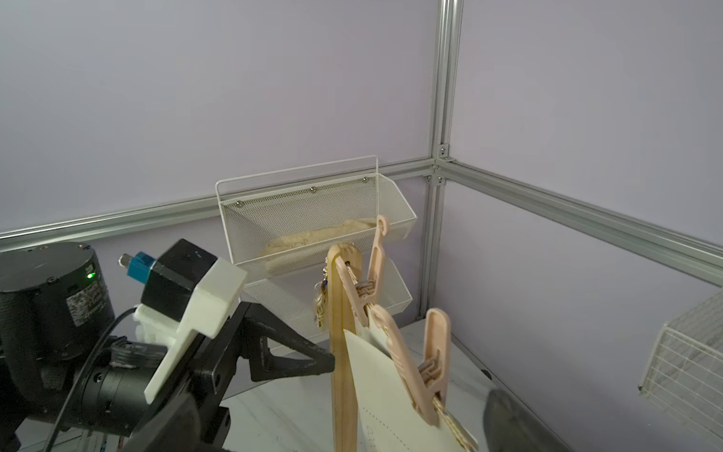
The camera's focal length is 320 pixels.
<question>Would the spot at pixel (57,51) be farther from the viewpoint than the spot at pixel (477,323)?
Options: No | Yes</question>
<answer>No</answer>
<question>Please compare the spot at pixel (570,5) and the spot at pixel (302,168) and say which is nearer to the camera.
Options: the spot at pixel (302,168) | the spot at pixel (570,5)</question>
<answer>the spot at pixel (570,5)</answer>
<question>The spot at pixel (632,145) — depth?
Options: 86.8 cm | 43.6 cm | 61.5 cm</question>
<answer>43.6 cm</answer>
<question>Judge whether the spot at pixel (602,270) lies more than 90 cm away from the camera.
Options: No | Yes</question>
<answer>No</answer>
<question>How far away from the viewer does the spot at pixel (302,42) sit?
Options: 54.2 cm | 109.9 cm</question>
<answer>54.2 cm</answer>
